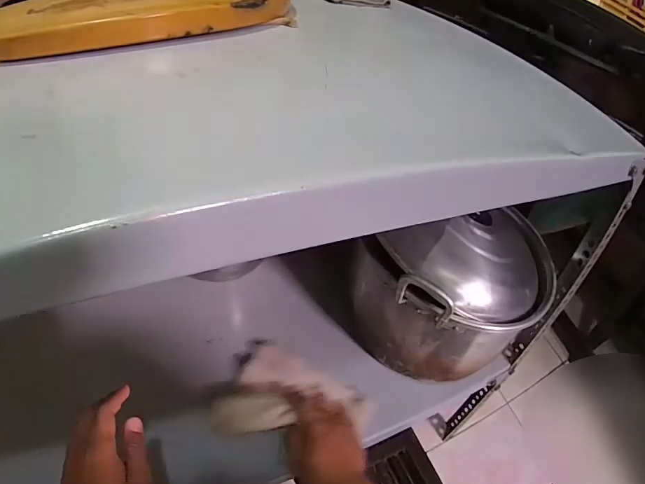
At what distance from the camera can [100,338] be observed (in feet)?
1.834

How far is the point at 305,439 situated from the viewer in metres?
0.481

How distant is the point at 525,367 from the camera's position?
3.402 feet

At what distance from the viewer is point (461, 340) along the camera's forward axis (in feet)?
1.847

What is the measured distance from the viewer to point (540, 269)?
1.886 ft

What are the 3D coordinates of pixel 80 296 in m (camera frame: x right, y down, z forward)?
(-0.105, 0.022, 0.165)

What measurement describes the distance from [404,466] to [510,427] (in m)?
0.309

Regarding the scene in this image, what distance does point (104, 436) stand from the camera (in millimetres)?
287

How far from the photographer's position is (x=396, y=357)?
59.2 cm

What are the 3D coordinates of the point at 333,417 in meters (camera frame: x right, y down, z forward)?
(0.020, 0.217, 0.512)

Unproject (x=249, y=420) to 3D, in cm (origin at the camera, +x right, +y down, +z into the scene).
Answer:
(-8.4, 21.9, 49.4)

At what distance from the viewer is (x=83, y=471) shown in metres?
0.262

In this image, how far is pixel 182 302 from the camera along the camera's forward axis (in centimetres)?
65.1
